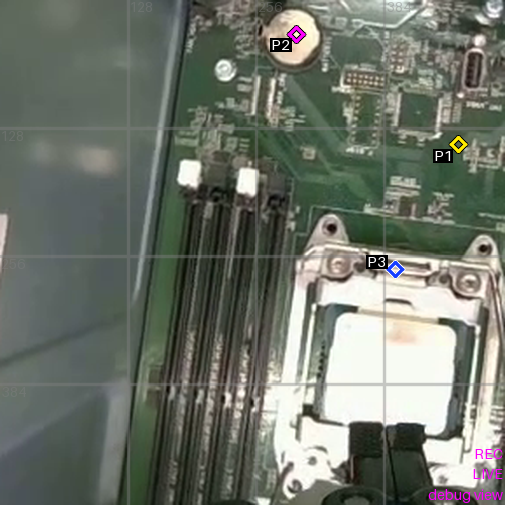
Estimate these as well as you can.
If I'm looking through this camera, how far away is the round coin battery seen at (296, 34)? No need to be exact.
Somewhere near 0.25 metres.
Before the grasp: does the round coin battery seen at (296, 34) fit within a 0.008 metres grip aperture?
No.
